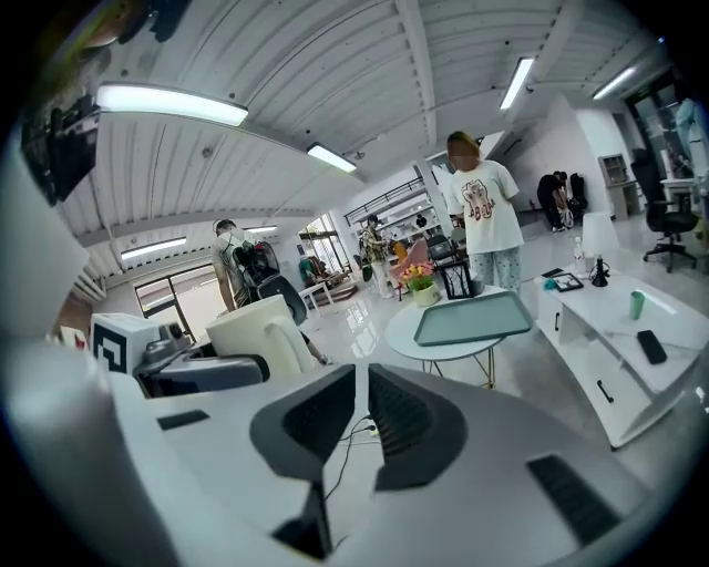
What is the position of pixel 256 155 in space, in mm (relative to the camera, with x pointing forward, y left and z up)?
(1768, 1448, 1769)

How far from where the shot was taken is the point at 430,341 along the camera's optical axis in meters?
0.446

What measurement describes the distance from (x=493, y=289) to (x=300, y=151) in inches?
102.50

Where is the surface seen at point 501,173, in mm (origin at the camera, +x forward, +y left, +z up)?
(787, -923, 722)

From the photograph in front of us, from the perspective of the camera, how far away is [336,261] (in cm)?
469.4

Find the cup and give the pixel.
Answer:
(257, 329)

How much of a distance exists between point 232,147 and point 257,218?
6.938 feet

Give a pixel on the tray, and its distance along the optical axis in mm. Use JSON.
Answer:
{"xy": [482, 316], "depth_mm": 452}

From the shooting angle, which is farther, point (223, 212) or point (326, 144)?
point (223, 212)

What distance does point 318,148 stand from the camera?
5.927ft

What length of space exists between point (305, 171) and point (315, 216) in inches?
72.41

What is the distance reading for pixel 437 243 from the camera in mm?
3178

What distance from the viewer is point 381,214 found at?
3.846 m

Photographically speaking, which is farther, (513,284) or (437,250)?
(437,250)

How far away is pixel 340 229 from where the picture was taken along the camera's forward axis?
454.2cm

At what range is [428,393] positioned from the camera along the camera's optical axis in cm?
6.3

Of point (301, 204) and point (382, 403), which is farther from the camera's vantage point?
point (301, 204)

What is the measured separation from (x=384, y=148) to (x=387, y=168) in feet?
2.583

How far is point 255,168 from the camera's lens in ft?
6.623
